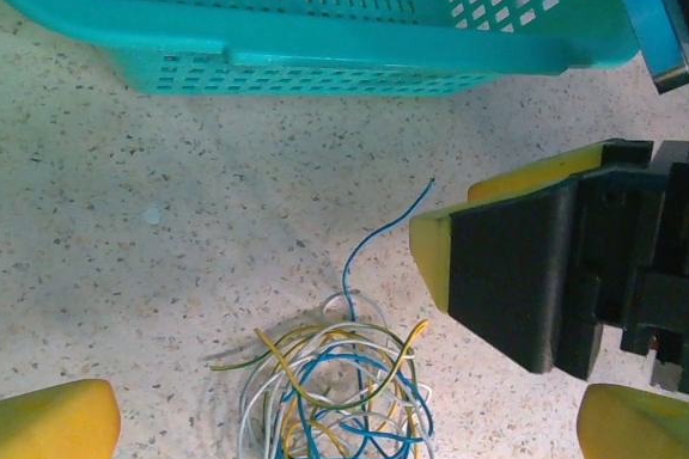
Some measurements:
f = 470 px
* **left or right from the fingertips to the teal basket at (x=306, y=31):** left
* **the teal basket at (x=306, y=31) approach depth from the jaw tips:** 3.5 inches
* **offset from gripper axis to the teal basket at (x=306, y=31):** left 0.5 inches / up 2.5 inches
